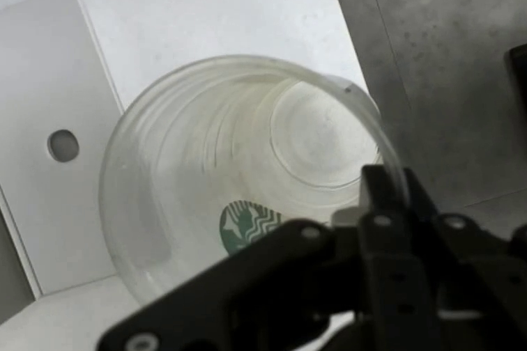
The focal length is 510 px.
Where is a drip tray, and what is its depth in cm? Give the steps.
Pixel: (16, 88)
Edges: (2, 10), (110, 275)
Span in the image = sqrt((110 - 2)^2 + (275 - 10)^2) = 286 px
Actual span: about 17.5 cm
Distance = focal length * actual span / span in the image = 510 * 17.5 / 286 = 31.2 cm
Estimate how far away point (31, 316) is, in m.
0.35
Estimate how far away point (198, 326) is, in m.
0.09
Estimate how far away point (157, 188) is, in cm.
20.1
